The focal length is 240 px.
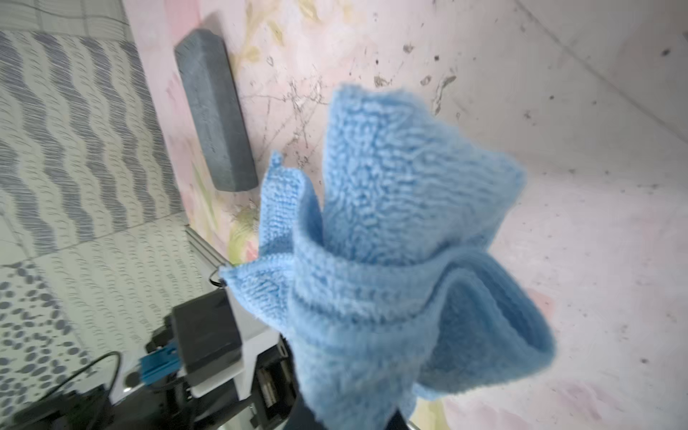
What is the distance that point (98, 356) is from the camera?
1.881ft

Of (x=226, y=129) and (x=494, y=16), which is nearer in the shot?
(x=494, y=16)

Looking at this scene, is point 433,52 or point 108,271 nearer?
point 433,52

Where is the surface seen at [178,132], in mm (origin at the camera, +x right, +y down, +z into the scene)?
(-310, -141, 461)

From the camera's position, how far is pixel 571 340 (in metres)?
0.135

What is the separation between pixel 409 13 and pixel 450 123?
62mm

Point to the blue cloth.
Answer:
[390, 242]

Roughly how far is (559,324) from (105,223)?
760 millimetres

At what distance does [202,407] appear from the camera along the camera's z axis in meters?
0.177

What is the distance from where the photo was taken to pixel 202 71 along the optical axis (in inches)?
10.12

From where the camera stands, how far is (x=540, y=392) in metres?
0.156

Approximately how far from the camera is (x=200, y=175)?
45.0cm

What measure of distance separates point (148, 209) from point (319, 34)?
0.621 metres

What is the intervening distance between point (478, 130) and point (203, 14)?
32.5 centimetres

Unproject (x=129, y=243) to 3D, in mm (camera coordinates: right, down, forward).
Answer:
(-504, 71, 576)

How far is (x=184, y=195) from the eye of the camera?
1.874 ft

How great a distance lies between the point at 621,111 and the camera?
97mm

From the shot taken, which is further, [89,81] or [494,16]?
[89,81]
